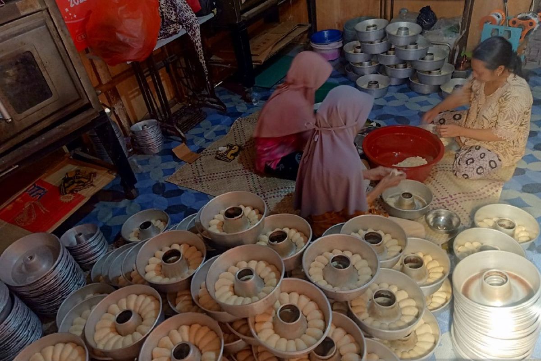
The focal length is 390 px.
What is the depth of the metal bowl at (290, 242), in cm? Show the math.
Endpoints: (306, 221), (285, 270)
Actual span ≈ 28.9 cm
Apparent span = √((306 - 285)² + (270 - 221)²) = 53 px
Depth = focal length · actual span / apparent span = 390 · 28.9 / 53 = 212.7 cm
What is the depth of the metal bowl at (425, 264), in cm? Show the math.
Endpoints: (407, 238), (448, 276)
Actual span ≈ 31.0 cm
Apparent span = √((448 - 407)² + (276 - 238)²) = 56 px
Depth = focal length · actual span / apparent span = 390 · 31.0 / 56 = 215.9 cm
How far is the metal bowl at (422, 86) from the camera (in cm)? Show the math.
Endpoints: (409, 77), (436, 92)
Actual span ≈ 33.0 cm
Apparent span = √((436 - 409)² + (92 - 77)²) = 31 px
Depth = focal length · actual span / apparent span = 390 · 33.0 / 31 = 415.2 cm
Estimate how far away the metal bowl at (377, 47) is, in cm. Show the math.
Endpoints: (361, 49), (390, 44)
Actual span ≈ 34.6 cm
Apparent span = √((390 - 361)² + (49 - 44)²) = 29 px
Depth = focal length · actual span / apparent span = 390 · 34.6 / 29 = 465.3 cm
